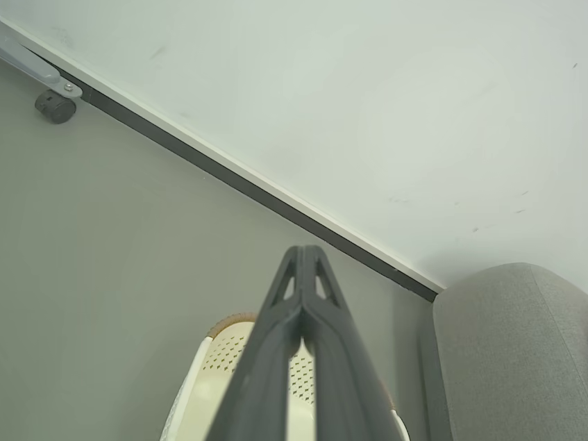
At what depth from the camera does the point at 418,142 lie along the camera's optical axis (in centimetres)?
65.2

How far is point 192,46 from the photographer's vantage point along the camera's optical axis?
61.2 centimetres

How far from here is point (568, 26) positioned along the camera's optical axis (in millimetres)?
506

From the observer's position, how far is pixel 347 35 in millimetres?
567

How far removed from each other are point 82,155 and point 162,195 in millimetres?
152

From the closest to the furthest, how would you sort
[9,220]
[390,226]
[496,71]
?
[9,220] → [496,71] → [390,226]

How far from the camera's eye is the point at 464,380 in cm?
55.9

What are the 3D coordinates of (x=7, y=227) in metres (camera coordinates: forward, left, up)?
(0.477, 0.412, -0.010)

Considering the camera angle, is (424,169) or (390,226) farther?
(390,226)

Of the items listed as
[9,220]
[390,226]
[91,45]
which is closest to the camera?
[9,220]

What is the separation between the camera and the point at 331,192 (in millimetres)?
746

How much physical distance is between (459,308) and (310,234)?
0.367 m

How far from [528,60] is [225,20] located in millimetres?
503

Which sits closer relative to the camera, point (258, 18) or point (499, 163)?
point (258, 18)

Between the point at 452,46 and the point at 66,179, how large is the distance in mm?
678

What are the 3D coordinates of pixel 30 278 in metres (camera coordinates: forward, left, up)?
(0.454, 0.363, -0.079)

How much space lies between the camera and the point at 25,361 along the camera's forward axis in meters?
0.392

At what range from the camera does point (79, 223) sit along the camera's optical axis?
53.8 centimetres

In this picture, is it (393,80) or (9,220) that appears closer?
(9,220)

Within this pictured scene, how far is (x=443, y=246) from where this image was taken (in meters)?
0.785

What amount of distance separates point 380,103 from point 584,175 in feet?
1.408

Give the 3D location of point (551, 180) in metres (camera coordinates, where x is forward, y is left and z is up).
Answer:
(0.652, -0.514, 0.080)

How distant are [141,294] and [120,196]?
0.197m
